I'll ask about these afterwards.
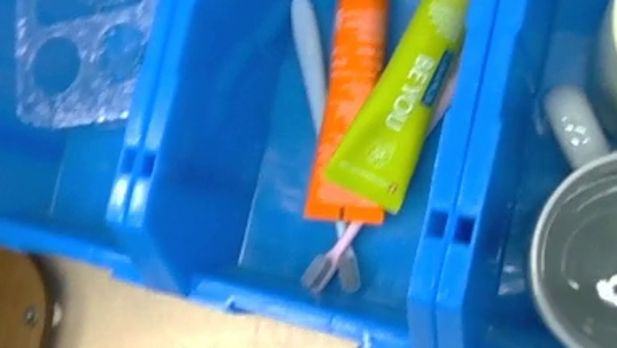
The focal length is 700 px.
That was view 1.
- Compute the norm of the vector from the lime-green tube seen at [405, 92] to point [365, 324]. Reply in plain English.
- 0.124 m
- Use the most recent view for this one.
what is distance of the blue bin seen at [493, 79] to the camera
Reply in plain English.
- I'd say 0.285 m.
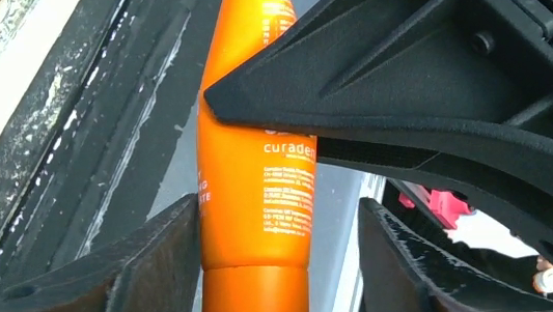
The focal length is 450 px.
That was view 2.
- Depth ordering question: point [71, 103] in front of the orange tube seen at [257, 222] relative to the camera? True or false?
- false
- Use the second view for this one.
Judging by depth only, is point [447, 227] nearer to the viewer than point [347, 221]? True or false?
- false
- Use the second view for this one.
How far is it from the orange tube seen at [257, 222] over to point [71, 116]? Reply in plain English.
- Roughly 0.332 m.
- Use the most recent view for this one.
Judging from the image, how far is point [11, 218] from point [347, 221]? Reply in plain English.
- I'd say 0.517 m.
